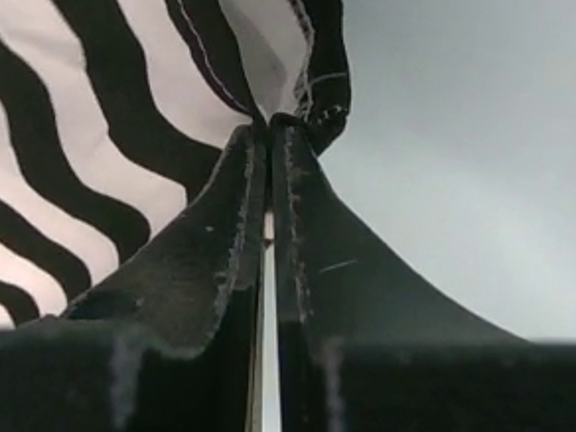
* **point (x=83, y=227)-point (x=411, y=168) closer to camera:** point (x=411, y=168)
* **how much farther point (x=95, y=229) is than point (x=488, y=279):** 0.031 metres
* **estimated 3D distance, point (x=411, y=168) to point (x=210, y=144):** 0.056 metres
